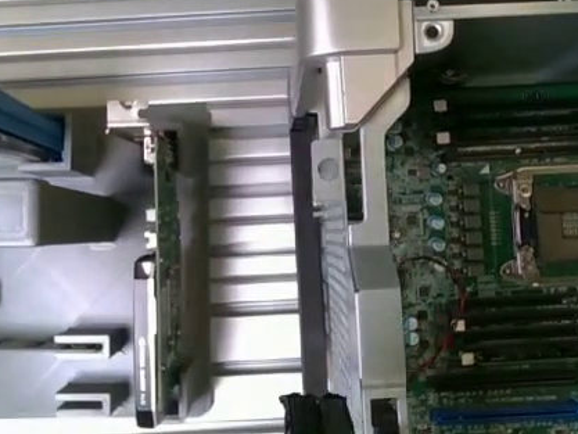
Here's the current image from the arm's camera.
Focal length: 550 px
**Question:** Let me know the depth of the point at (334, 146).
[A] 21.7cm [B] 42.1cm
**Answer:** A

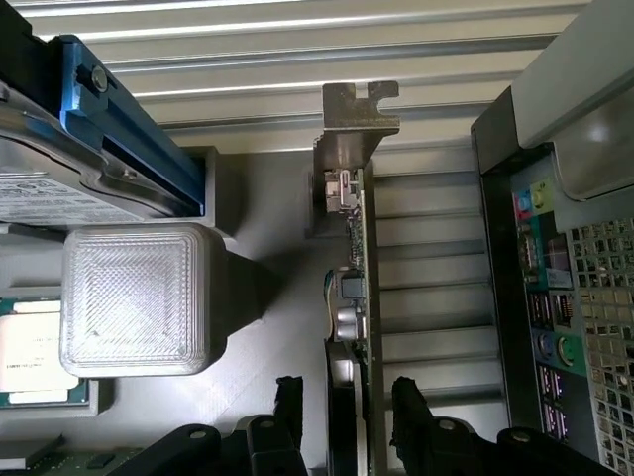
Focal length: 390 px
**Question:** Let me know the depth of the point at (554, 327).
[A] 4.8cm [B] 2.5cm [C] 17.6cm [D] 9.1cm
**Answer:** C

